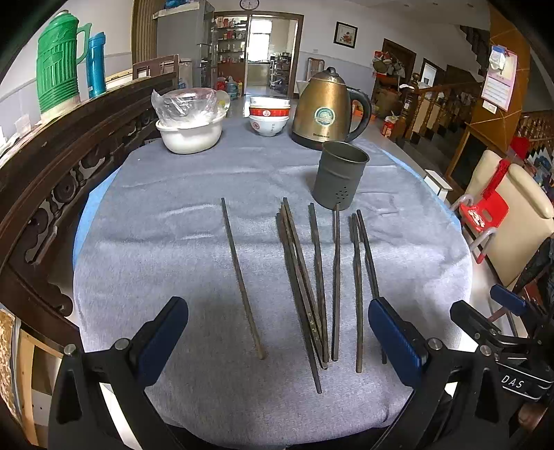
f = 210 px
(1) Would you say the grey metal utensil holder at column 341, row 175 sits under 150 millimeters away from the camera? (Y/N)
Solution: N
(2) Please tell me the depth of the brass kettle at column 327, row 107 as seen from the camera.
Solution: roughly 450 millimeters
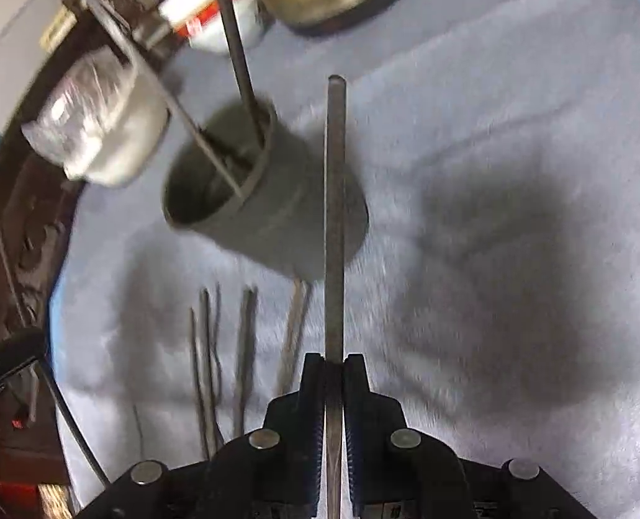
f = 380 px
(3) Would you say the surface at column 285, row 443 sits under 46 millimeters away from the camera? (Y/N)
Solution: N
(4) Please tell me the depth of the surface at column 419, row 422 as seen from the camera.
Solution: roughly 183 millimeters
